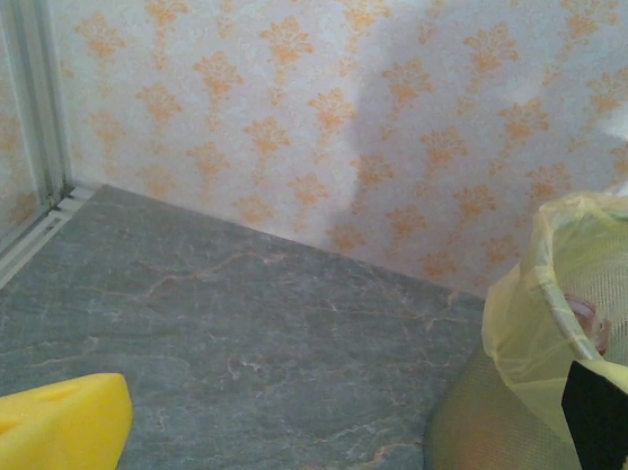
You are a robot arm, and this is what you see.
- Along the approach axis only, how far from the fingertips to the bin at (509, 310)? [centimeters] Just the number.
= 20.7
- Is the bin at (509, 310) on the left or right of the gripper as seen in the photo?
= right
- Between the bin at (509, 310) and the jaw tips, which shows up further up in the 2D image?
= the bin at (509, 310)
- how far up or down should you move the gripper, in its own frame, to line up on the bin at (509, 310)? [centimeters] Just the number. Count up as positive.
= -13.7
